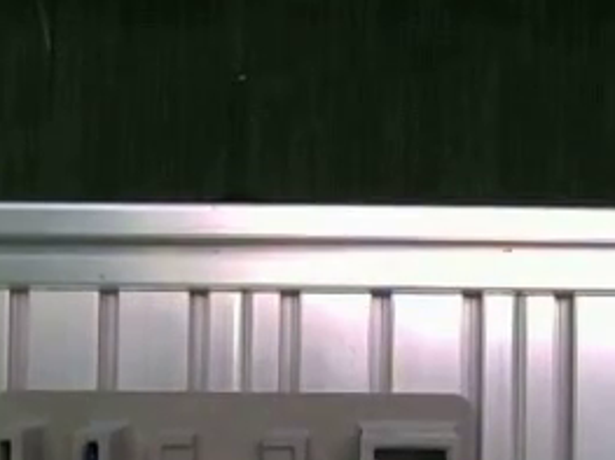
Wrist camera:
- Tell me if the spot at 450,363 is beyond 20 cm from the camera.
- yes
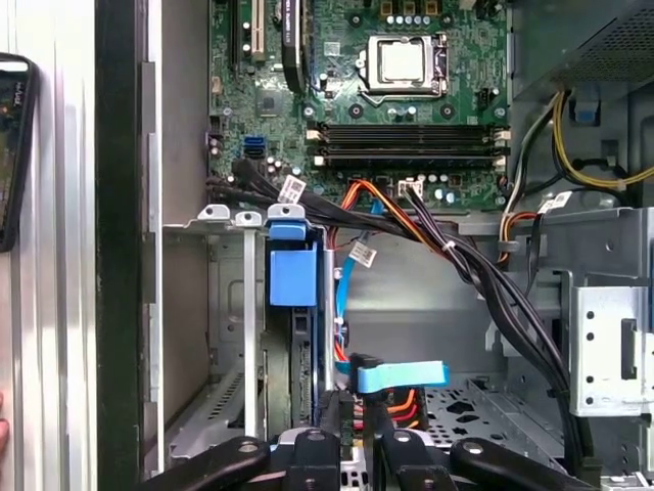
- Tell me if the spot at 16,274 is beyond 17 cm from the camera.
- yes
